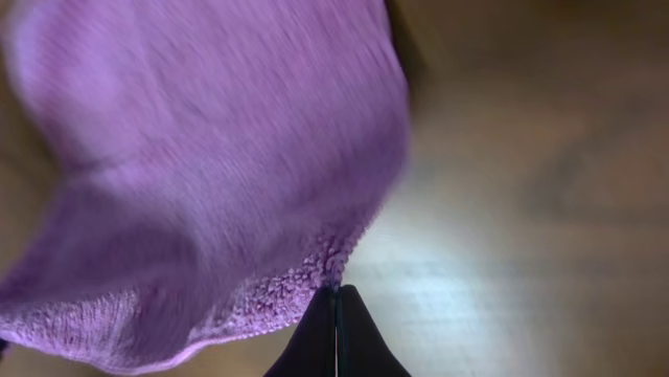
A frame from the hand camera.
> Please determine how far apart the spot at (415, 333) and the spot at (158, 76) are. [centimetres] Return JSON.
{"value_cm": 23.7}
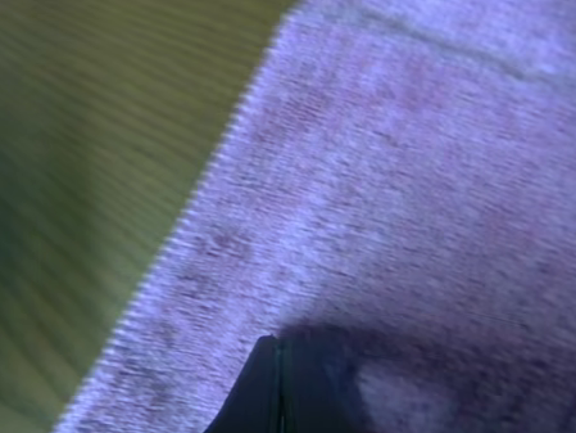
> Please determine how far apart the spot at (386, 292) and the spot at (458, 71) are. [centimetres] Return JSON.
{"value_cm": 5.6}
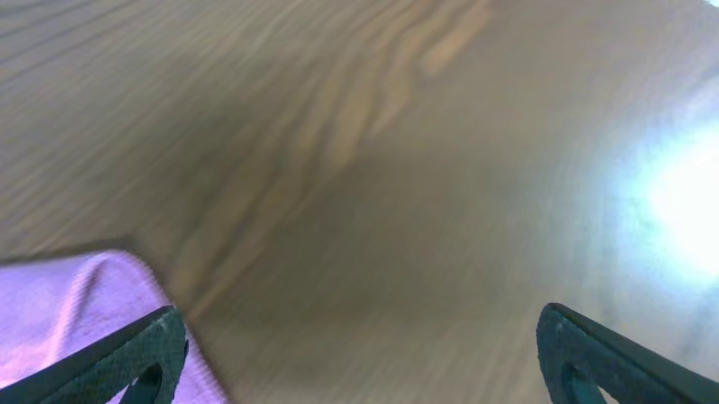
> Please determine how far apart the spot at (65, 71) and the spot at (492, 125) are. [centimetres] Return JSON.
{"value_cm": 29.4}
